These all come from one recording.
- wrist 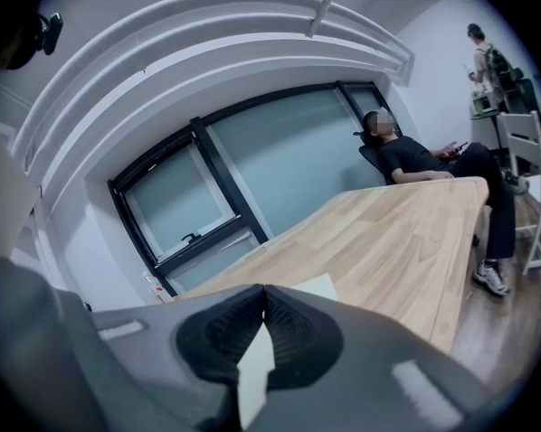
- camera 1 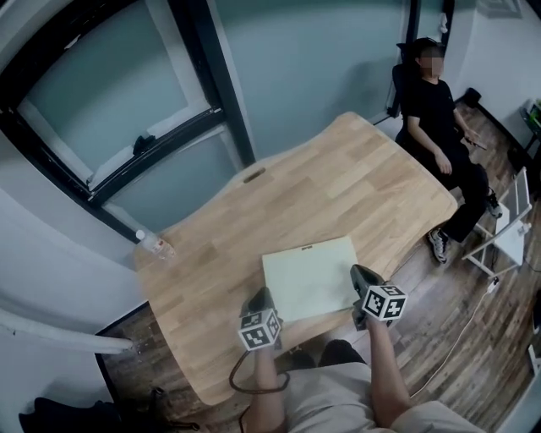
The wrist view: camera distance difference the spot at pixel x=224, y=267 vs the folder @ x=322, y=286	85.6 cm
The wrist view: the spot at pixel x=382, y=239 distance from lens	30.7 cm
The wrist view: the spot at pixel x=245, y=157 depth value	107.8 cm
